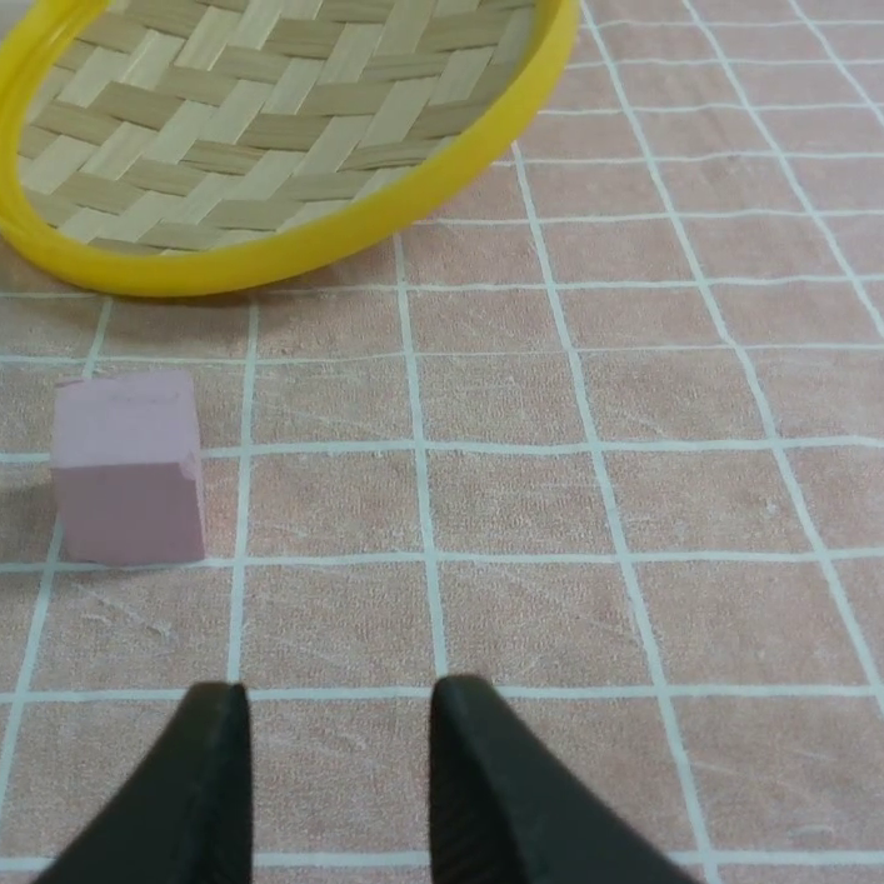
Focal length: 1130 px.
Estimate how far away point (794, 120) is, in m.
0.441
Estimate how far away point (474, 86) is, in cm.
37.9
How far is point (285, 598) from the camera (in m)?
0.276
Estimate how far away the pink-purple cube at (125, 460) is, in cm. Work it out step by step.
Real size: about 4.7 cm
Opposite edges: (120, 377), (132, 564)
Size in pixels = sqrt((132 - 120)^2 + (564 - 377)^2) = 187 px
Depth = focal length * real size / size in pixels = 1130 * 4.7 / 187 = 28.4 cm
